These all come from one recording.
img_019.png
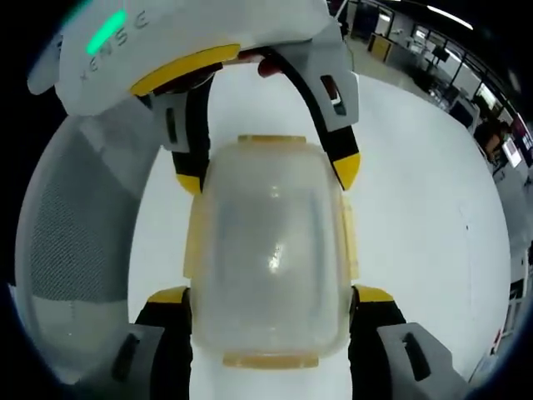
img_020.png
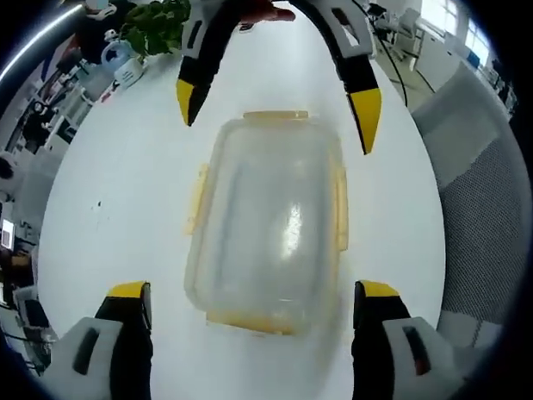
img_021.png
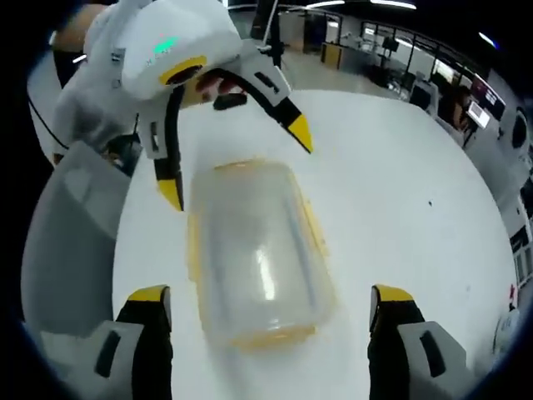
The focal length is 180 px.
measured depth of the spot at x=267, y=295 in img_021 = 184 mm.
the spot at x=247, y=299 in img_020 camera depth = 169 mm.
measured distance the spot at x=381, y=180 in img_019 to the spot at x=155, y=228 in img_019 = 316 mm.
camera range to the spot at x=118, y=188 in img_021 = 270 mm.
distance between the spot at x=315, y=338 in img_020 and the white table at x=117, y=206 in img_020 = 349 mm.
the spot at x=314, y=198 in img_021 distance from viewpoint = 255 mm.
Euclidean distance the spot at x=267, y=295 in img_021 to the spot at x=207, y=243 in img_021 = 102 mm.
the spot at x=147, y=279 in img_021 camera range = 188 mm.
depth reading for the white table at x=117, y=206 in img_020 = 239 mm.
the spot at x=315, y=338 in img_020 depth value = 144 mm.
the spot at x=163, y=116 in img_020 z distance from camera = 300 mm.
